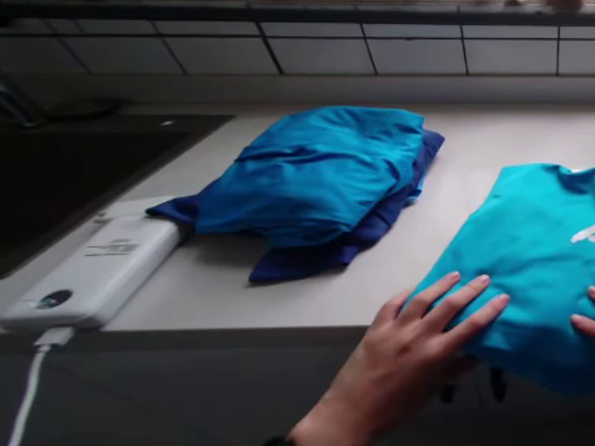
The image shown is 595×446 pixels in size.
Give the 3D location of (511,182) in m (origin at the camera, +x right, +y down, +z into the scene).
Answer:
(0.210, -0.054, 0.461)

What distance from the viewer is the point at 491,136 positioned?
2.030 feet

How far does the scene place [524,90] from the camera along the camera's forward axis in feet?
2.166

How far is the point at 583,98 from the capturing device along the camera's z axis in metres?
0.618

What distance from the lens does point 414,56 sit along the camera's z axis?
691 millimetres

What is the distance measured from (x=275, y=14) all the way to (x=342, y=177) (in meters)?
0.429

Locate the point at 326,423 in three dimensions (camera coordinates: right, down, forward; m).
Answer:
(0.022, 0.178, 0.354)

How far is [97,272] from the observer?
1.747 ft

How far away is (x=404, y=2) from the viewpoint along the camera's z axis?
629 millimetres

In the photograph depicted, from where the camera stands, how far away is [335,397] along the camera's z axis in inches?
14.49

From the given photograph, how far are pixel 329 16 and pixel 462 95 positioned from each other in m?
0.241

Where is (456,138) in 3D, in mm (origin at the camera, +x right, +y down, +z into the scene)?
(201, -161, 637)

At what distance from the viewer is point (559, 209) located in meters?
0.405

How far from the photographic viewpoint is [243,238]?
556 millimetres
